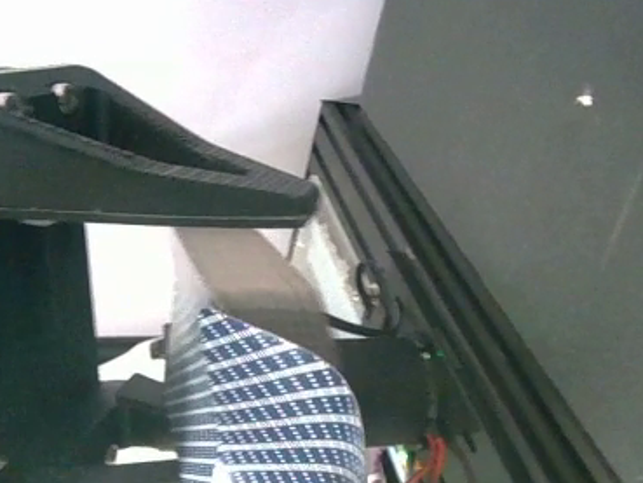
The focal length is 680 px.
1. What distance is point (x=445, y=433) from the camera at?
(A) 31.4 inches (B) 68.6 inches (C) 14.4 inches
(C) 14.4 inches
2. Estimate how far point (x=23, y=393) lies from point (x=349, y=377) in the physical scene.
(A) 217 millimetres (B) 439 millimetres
(A) 217 millimetres
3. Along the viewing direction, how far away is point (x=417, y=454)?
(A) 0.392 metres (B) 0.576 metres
(A) 0.392 metres
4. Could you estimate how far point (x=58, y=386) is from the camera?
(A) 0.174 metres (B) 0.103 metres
(A) 0.174 metres
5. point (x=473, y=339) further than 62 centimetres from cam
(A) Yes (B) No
(B) No
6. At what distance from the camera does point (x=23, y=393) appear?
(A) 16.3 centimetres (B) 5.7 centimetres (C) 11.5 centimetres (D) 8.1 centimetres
(A) 16.3 centimetres
